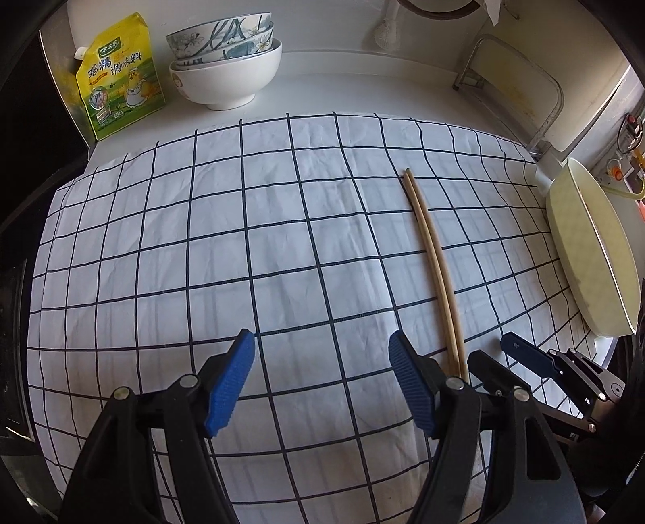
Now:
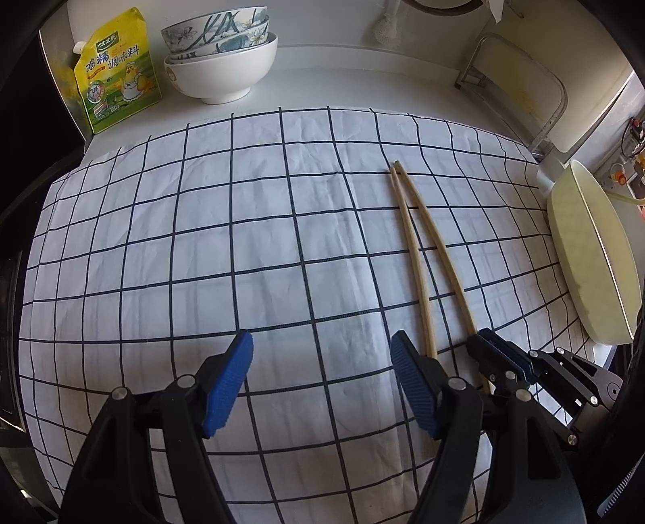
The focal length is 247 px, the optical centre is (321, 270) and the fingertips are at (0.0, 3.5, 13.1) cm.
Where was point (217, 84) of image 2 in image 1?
[223, 90]
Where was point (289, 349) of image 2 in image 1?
[309, 349]
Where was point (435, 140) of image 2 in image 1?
[438, 144]
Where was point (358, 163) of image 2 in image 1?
[365, 167]
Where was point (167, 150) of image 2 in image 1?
[175, 157]
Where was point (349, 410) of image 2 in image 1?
[368, 406]
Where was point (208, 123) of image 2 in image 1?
[216, 129]
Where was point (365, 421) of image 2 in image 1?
[383, 415]
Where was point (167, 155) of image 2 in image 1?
[176, 162]
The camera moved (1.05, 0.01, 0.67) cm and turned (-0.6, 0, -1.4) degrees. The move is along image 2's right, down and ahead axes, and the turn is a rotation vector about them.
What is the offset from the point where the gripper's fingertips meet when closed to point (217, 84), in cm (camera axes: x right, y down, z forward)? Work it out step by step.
In image 1: (223, 90)
Lens distortion: too large to triangulate
Depth ≈ 18.8 cm
Right of the camera ≈ -11.0 cm
Down from the camera ≈ -19.6 cm
Offset = (right, down, depth) − fingertips = (-11.0, -19.6, 18.8) − (0.0, 3.5, 13.1) = (-11.0, -23.1, 5.7) cm
Is that point where the fingertips would close? no
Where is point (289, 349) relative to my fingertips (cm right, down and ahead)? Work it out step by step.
In image 1: (309, 349)
Lens distortion: small
With the camera's turn undone = (309, 349) rotated by (0.6, 0, 1.4) degrees = (307, 346)
Parallax in x = 307 − 289 = 18 px
Pixels from centre = 307 − 321 = -14 px
Depth = (focal length × move right − pixels from centre × move ahead) ÷ parallax = (247 × 1.05 − (-14) × 0.67) ÷ 18 = (259.35 − (-9.38)) ÷ 18 = 268.73 ÷ 18 = 14.9 cm
Right of the camera ≈ -2.0 cm
Down from the camera ≈ 5.0 cm
Offset = (right, down, depth) − fingertips = (-2.0, 5.0, 14.9) − (0.0, 3.5, 13.1) = (-2.0, 1.5, 1.8) cm
Is that point where the fingertips would close? no
